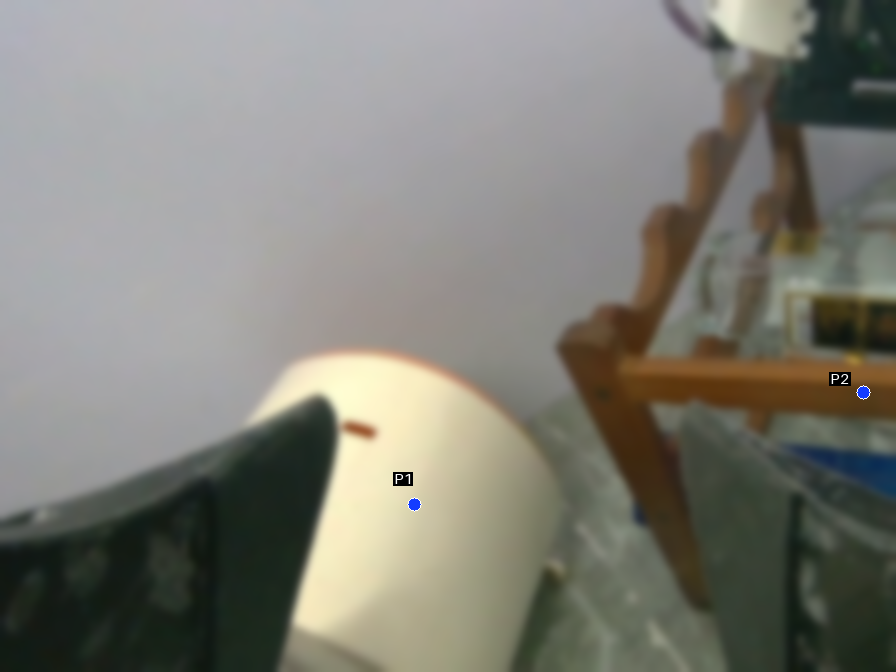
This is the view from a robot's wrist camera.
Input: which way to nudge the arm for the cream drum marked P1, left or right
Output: Left
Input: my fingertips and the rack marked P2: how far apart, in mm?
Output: 158 mm
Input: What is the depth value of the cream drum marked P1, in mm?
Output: 342 mm
